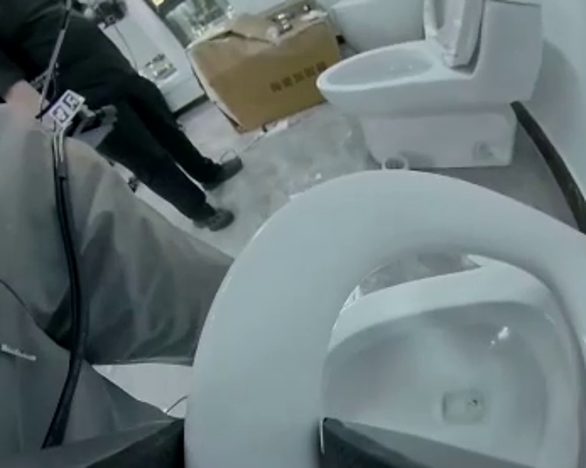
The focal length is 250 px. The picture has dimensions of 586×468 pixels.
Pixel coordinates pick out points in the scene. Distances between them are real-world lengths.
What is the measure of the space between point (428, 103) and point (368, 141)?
0.300m

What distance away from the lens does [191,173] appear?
145.1 cm

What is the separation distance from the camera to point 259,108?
161.6cm

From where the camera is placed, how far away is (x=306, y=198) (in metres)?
0.111

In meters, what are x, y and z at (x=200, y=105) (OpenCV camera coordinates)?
(-0.972, -1.458, 2.679)

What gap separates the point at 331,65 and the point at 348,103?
0.762 metres

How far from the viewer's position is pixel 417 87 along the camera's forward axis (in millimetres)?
740

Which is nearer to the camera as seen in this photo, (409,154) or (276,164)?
(409,154)

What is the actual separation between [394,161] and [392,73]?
0.321 meters

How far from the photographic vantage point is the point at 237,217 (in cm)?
128.3

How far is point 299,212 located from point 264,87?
1662 millimetres

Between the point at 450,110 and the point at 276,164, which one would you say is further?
the point at 276,164

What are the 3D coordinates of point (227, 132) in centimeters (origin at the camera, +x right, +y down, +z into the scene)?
(-48.1, -78.8, 191.7)

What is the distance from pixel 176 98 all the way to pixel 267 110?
1711 millimetres

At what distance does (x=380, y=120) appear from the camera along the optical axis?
0.920 meters

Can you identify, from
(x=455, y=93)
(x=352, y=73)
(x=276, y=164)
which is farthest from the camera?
(x=276, y=164)

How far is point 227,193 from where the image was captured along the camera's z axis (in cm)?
144.1

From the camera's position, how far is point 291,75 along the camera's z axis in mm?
1450

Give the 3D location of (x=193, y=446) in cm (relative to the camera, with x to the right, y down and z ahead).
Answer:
(-3.1, 6.8, 6.0)

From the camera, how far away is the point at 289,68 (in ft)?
4.666

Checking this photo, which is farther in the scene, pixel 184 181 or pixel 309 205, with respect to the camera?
pixel 184 181

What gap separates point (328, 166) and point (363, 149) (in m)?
0.184

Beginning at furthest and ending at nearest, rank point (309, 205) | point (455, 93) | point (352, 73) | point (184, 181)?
point (184, 181) > point (352, 73) > point (455, 93) > point (309, 205)
